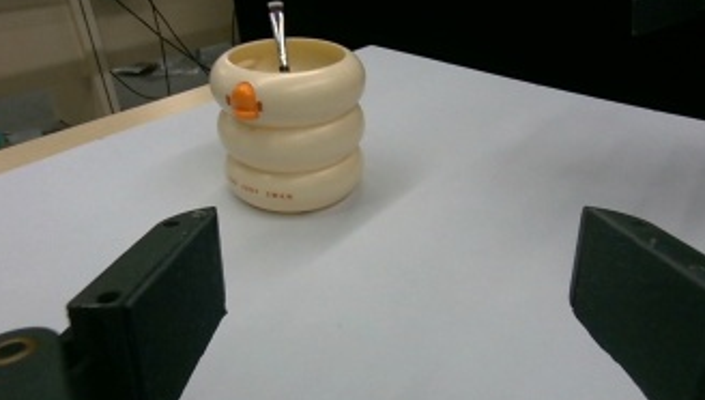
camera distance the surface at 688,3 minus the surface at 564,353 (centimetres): 4.9
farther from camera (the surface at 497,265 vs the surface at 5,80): surface at 5,80
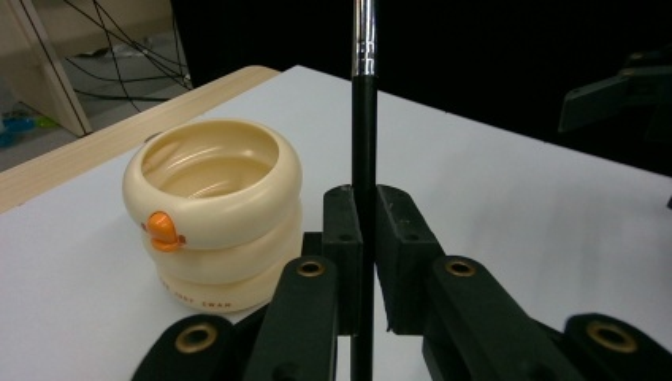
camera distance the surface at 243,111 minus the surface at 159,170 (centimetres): 21.4
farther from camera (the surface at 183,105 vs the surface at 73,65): surface at 73,65
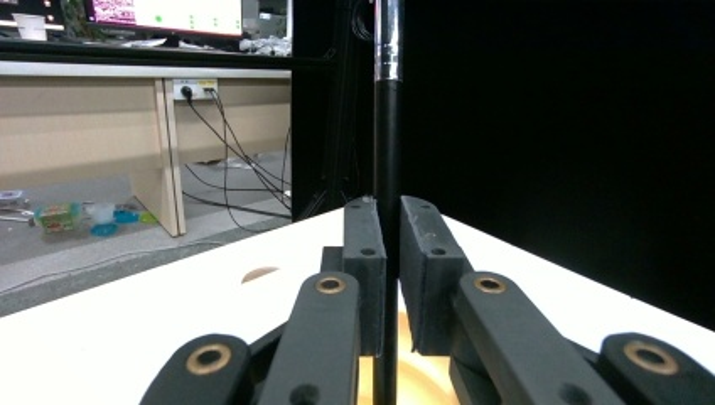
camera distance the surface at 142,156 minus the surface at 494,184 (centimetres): 57.3
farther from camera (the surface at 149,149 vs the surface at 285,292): surface at 149,149
